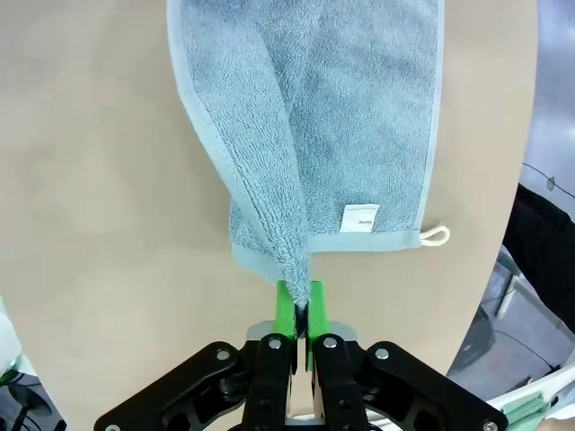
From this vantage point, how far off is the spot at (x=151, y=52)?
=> The camera is 214 mm from the spot at (x=151, y=52).
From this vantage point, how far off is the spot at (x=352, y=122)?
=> The camera is 251 mm from the spot at (x=352, y=122).
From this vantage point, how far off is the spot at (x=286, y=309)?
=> The camera is 127 mm from the spot at (x=286, y=309).
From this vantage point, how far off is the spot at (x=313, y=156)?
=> The camera is 259 mm from the spot at (x=313, y=156).
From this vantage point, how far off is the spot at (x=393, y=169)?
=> The camera is 273 mm from the spot at (x=393, y=169).
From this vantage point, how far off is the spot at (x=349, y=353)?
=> The camera is 103 mm from the spot at (x=349, y=353).
